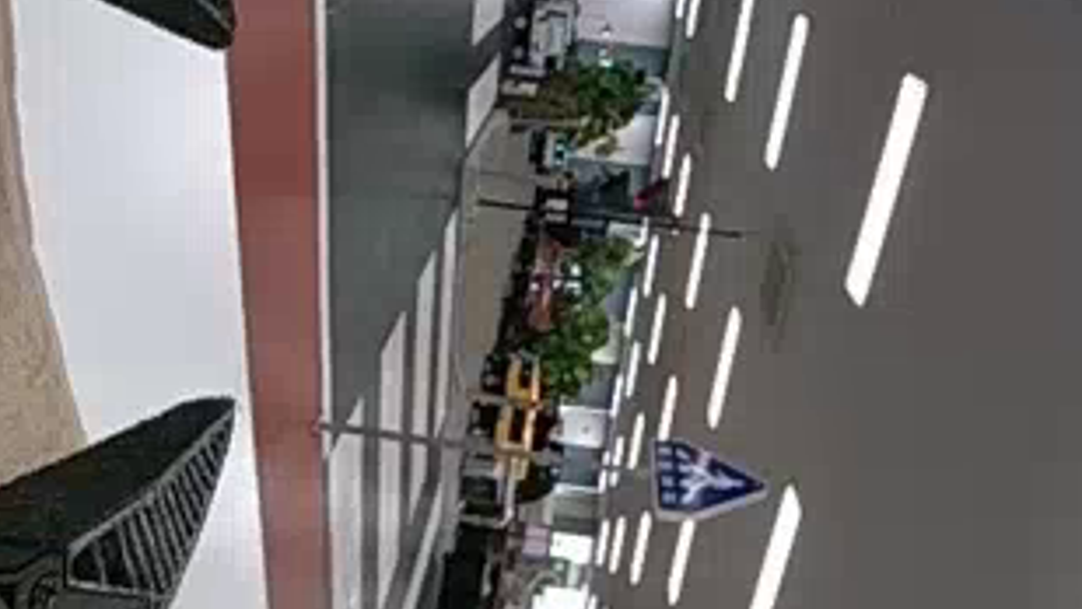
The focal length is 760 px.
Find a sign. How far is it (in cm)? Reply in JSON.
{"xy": [705, 488], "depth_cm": 322.2}
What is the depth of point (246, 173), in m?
2.59
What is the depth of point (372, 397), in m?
4.54
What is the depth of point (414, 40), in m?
4.59
